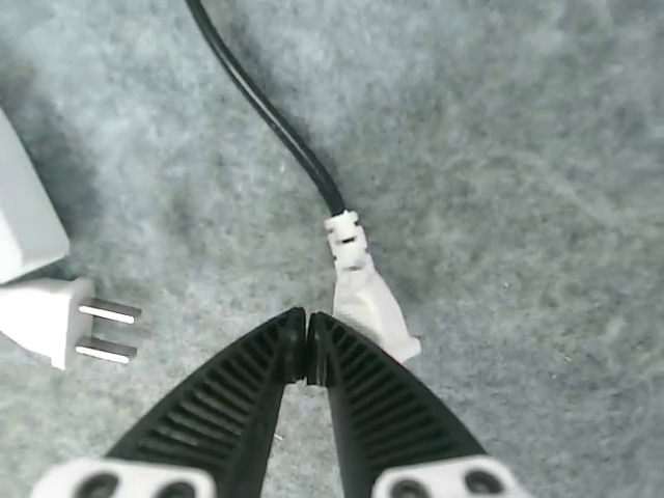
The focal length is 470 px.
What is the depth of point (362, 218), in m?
0.123
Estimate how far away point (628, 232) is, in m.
0.122
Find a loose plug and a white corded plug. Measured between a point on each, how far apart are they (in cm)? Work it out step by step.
Loose plug: pixel (48, 316), depth ≈ 12.0 cm
White corded plug: pixel (365, 296), depth ≈ 11.5 cm
Difference in the image plane ≈ 8.1 cm
Depth difference = 12.0 - 11.5 = 0.5 cm
Distance = √(difference in the image plane² + depth difference²) = √(8.1² + 0.5²) = 8.1 cm
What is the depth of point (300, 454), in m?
0.146
